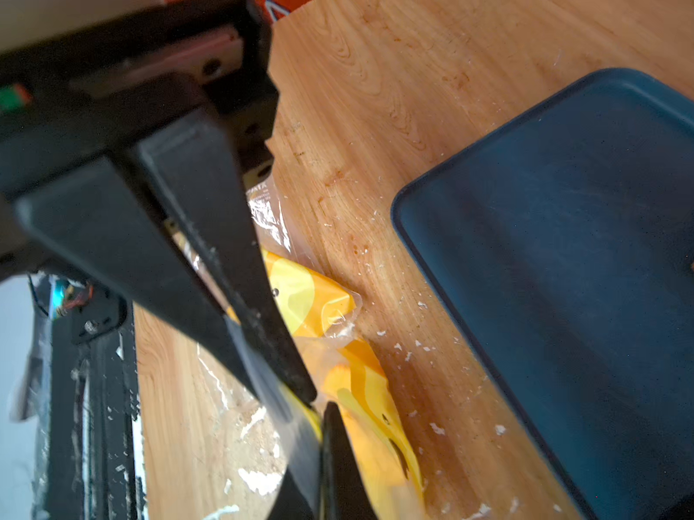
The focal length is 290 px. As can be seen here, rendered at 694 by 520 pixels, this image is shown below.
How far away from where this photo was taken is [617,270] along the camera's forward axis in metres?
0.254

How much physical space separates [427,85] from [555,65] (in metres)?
0.132

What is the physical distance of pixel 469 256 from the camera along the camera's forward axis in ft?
0.917

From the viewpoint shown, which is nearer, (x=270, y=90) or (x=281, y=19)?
(x=270, y=90)

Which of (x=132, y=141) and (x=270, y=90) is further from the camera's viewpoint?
(x=270, y=90)

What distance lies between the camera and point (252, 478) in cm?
25.2

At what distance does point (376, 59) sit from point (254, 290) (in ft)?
1.357

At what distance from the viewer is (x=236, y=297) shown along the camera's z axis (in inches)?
2.96

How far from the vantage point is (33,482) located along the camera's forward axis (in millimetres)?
283

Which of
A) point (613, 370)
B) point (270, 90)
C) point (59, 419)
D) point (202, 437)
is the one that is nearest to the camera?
point (270, 90)

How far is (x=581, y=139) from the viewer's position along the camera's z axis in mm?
296

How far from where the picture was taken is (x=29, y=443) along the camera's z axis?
0.298 meters

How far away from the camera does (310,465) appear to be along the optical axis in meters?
0.071

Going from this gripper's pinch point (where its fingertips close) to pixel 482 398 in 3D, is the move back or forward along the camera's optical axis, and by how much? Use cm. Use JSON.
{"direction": "forward", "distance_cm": 14.8}

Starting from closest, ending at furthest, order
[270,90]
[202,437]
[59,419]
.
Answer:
[270,90] < [202,437] < [59,419]

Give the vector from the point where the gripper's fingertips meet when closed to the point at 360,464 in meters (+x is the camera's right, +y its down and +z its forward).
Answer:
(0.014, 0.045, 0.050)

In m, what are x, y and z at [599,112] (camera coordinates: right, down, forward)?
(0.242, -0.134, 0.302)

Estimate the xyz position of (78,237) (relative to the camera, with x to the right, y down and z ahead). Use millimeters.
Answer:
(-57, -4, 56)

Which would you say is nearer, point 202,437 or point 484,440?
point 484,440

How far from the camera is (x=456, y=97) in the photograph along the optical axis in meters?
0.347

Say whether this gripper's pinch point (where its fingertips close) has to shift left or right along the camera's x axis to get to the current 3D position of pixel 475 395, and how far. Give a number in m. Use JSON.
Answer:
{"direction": "right", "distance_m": 0.109}

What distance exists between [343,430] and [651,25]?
19.01 inches

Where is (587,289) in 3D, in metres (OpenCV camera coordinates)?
(0.191, 0.022, 0.253)

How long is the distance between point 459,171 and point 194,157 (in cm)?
29.2

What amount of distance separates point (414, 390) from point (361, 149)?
247 mm

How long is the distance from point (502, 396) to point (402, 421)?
79mm

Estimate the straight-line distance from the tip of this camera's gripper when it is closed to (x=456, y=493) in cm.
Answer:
19.3
